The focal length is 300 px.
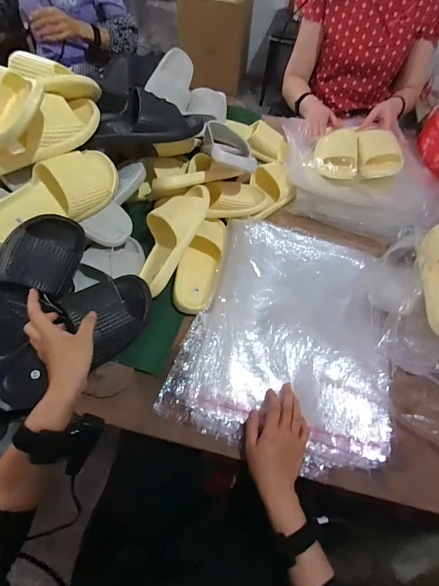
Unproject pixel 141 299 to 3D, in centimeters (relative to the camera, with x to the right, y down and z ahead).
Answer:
(-13.5, 1.2, 51.8)

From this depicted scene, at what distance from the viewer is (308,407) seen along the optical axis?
0.490m

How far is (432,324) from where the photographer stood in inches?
18.44

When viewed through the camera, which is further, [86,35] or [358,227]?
[86,35]

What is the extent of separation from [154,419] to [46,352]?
0.672 ft

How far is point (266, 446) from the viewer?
1.441 ft

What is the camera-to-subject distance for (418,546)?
483 millimetres

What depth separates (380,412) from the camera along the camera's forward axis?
18.56 inches

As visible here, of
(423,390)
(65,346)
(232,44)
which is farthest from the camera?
(232,44)

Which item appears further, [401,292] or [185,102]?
[185,102]

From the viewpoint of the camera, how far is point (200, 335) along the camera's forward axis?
1.757ft

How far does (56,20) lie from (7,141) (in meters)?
0.689

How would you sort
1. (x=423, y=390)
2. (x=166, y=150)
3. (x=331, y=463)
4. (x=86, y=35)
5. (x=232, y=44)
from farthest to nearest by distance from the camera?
(x=232, y=44)
(x=86, y=35)
(x=166, y=150)
(x=423, y=390)
(x=331, y=463)

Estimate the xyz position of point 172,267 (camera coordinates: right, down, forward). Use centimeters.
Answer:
(-8.6, -4.7, 55.1)

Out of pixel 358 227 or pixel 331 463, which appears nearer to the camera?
pixel 331 463

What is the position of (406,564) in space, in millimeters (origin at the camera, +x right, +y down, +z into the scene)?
(301, 437, 482)

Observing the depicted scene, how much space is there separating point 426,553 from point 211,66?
2.275m

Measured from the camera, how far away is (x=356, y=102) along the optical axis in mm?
943

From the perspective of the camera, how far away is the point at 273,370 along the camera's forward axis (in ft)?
1.700

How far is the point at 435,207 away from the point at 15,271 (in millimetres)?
717

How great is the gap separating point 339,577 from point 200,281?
567 mm

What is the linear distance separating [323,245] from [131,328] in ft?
1.378

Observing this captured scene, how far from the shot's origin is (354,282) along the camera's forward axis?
56.7 cm
